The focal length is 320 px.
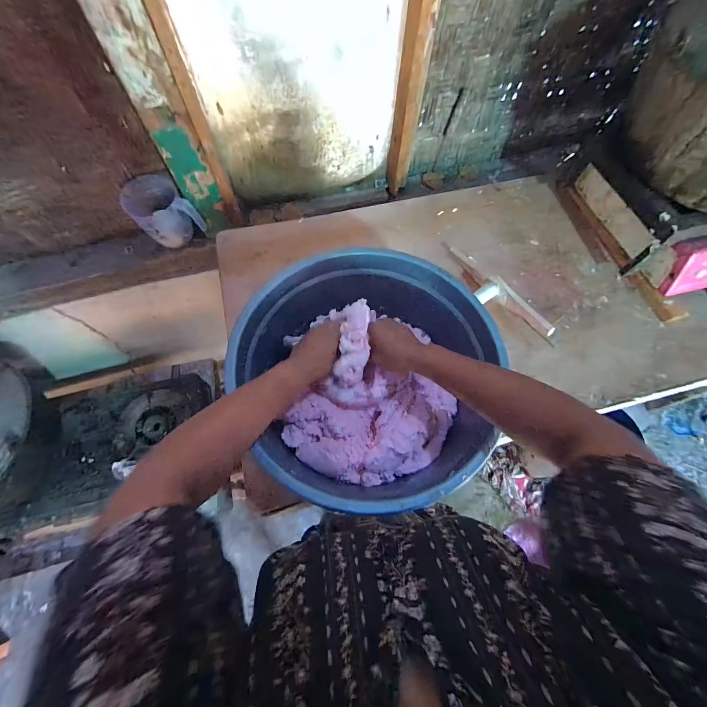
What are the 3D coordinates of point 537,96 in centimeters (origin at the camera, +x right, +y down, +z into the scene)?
(52.1, -72.8, 89.5)

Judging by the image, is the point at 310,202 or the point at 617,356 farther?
the point at 310,202

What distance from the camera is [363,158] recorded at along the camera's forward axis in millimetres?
875

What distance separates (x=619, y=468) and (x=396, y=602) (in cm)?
21.3

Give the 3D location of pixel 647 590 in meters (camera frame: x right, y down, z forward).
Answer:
(0.166, 0.134, 0.178)

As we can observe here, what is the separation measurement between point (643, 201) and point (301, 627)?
2.928ft

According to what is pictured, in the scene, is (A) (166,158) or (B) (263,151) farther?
(B) (263,151)

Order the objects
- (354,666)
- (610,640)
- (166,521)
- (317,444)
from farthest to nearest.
(317,444)
(166,521)
(354,666)
(610,640)

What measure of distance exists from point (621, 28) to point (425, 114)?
1.681 ft

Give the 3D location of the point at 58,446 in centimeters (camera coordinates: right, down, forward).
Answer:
(-86.6, 27.3, 92.9)

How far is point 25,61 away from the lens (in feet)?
1.867

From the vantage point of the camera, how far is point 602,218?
0.769 meters

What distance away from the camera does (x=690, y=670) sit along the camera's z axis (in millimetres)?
148

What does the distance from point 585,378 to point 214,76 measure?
967 mm

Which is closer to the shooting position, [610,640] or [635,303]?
[610,640]

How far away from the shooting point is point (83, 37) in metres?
0.555

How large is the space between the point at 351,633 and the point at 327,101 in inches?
37.37

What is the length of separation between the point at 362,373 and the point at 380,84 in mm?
692

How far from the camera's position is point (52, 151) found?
2.299 feet

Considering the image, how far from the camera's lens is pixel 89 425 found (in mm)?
992

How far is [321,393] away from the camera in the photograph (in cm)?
52.2

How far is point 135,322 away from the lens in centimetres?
114.0

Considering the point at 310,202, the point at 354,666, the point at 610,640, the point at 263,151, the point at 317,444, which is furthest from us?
the point at 310,202
